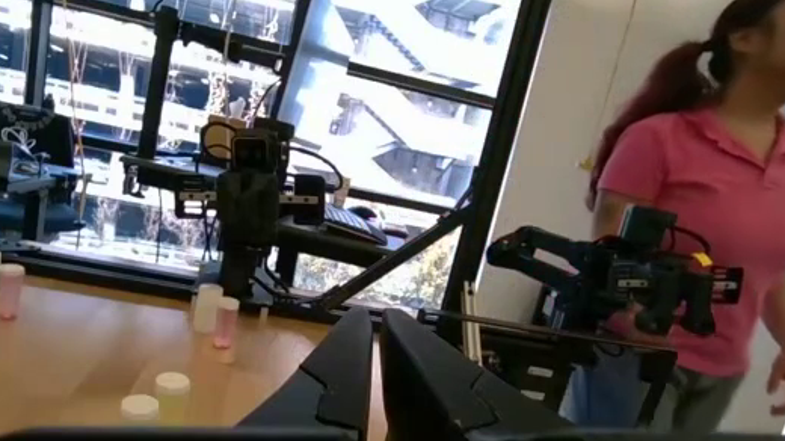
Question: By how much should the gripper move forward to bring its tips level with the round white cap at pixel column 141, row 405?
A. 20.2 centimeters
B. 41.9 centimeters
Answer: A

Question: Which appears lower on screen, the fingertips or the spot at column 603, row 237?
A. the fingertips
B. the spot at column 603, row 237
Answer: A

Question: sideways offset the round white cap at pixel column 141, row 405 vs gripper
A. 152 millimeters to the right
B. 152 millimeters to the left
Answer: B

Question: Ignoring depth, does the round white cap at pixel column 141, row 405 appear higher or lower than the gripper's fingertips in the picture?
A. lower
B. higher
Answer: A

